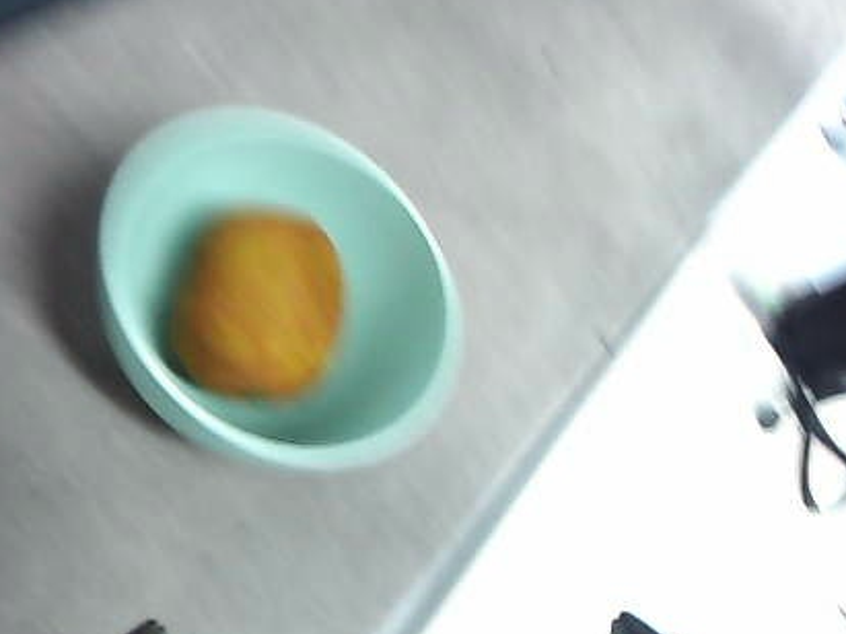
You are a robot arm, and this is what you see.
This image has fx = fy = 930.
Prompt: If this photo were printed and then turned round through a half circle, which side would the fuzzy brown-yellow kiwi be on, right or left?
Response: Right.

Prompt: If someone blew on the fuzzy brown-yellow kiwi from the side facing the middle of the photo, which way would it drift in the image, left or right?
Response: Left.

